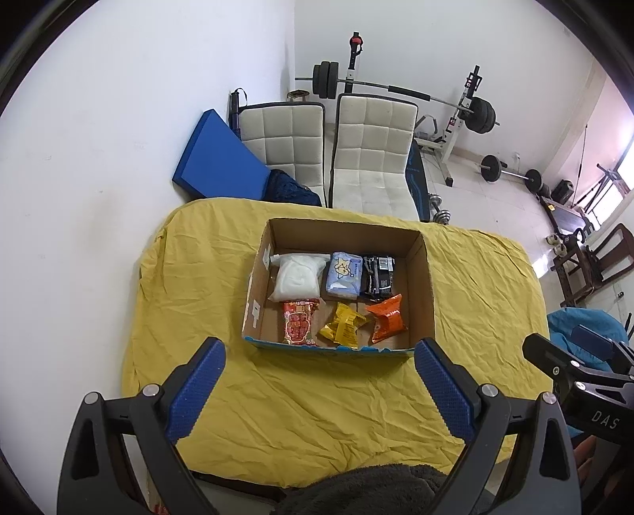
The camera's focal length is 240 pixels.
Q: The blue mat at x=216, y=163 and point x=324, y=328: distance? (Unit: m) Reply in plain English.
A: The straight-line distance between the blue mat at x=216, y=163 and point x=324, y=328 is 0.628 m.
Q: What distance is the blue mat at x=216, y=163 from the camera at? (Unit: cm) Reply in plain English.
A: The blue mat at x=216, y=163 is at a depth of 70.2 cm.
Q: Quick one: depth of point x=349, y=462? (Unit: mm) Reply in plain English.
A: From the viewpoint of this photo, point x=349, y=462 is 359 mm away.
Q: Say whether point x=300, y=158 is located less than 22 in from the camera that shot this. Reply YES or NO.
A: NO.
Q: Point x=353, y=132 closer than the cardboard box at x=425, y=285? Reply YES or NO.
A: NO.
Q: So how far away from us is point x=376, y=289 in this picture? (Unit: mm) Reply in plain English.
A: Point x=376, y=289 lies at roughly 505 mm from the camera.
